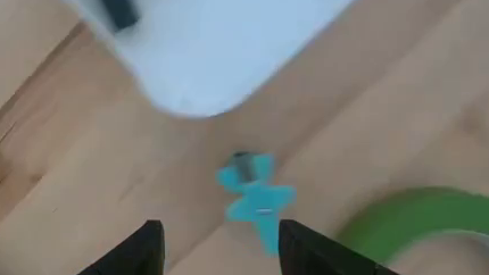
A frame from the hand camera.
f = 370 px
Query: Give the pixel coordinates of a small teal stapler remover.
Result: (254, 194)
Query: What is the projected distance from the fingertips to the green tape at (444, 228) along the approach direction? A rough figure will do. Spell it out.
Result: seven centimetres
